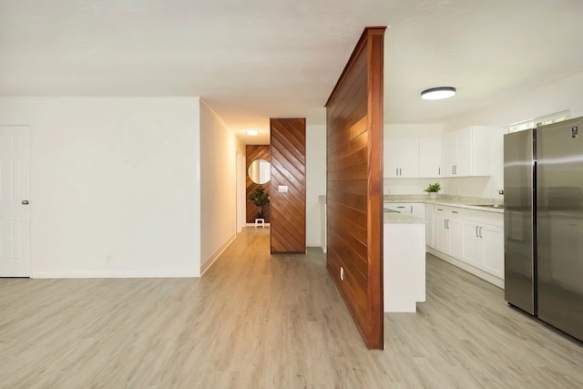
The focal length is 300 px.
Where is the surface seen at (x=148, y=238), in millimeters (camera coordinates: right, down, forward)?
(-2045, 623, 4344)

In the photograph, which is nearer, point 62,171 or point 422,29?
point 422,29

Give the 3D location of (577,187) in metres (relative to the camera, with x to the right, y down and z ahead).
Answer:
(2.34, -0.06, 2.49)

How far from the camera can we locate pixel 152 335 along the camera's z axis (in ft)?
8.70

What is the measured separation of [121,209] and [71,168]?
0.93m

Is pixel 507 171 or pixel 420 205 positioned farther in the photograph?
pixel 420 205

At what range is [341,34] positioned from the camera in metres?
2.51

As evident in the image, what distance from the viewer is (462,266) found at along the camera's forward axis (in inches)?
187

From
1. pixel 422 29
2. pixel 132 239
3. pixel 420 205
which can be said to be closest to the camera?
pixel 422 29

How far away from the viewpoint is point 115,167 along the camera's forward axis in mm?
4348

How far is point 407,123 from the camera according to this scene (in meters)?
6.23

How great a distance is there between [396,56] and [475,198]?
3.39m

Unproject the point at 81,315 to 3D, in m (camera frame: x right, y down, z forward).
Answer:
(-2.12, 1.22, 3.07)

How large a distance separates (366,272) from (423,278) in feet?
3.32

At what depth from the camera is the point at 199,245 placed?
4379mm

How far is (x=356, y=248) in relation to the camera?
115 inches

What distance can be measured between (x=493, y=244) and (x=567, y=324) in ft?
4.93

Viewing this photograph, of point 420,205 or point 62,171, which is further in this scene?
point 420,205

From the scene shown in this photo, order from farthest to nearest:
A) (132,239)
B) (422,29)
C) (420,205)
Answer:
(420,205), (132,239), (422,29)

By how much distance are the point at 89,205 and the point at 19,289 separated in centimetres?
129

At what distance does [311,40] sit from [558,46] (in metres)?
2.26

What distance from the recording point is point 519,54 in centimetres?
291

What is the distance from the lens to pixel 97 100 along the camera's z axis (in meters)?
4.30
